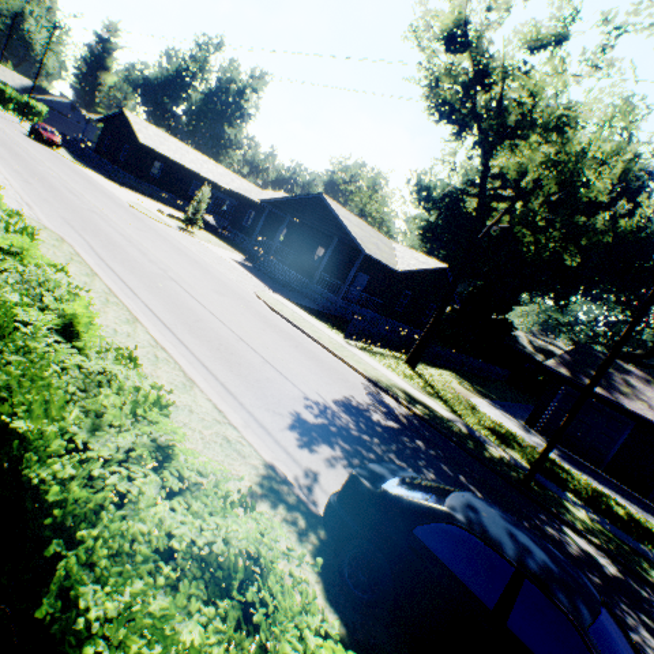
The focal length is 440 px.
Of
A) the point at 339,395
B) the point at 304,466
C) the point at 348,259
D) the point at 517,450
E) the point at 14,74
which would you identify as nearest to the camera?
the point at 304,466

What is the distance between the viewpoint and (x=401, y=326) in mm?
36003

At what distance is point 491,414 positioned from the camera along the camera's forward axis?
2292cm

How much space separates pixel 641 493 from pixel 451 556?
22914 millimetres

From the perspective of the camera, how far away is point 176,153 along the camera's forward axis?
4592cm

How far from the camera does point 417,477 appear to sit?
6.66 meters

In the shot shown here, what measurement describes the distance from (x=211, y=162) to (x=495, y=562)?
183 feet

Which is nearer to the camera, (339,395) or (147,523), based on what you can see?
(147,523)

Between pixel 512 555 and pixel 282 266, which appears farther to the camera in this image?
pixel 282 266

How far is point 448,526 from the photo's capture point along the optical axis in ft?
16.5

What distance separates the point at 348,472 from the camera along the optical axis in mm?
8418

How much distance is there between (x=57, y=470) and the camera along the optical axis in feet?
8.06

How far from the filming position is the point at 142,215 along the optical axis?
27.2 meters

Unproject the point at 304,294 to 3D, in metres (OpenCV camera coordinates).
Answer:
(-1.67, -2.29, 31.02)

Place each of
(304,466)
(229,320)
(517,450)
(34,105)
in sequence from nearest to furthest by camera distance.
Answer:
(304,466) < (229,320) < (517,450) < (34,105)

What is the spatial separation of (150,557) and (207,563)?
41cm

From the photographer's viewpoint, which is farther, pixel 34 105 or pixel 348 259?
pixel 34 105

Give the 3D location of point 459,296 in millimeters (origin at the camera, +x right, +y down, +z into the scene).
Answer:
(16300, -3823, 55449)

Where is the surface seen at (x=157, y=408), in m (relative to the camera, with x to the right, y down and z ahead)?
(-1.40, 0.67, 3.49)

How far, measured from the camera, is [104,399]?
2974 millimetres

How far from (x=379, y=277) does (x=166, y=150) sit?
1101 inches

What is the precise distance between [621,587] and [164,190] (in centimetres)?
4790

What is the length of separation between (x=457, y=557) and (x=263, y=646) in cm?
333
